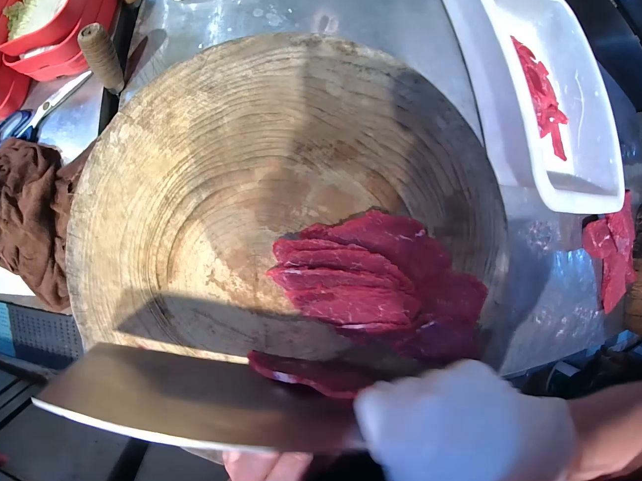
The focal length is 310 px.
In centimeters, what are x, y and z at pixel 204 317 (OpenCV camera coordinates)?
(-9.0, 5.9, 21.8)

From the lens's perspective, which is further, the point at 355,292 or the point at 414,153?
the point at 414,153

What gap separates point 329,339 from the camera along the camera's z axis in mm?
240

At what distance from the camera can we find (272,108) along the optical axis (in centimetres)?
21.7

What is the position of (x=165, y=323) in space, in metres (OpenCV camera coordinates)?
(-0.121, 0.066, 0.211)

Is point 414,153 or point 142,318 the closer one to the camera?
point 142,318

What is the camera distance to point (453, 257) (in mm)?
260

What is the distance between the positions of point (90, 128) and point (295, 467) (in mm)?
388

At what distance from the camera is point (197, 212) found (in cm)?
21.2

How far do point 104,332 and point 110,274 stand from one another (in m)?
0.053

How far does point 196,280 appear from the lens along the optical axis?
0.215 metres

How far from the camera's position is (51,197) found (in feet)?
0.792

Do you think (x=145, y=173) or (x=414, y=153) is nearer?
(x=145, y=173)

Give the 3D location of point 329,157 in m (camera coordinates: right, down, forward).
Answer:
(0.008, -0.064, 0.229)

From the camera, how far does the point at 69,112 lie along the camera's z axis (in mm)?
251

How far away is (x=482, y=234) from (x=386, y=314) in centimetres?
12.9

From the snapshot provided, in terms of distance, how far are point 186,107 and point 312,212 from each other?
0.127 meters

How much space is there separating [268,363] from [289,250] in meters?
0.088

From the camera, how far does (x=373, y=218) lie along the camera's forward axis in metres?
0.227

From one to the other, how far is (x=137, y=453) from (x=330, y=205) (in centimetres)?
100.2

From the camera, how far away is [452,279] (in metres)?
0.254
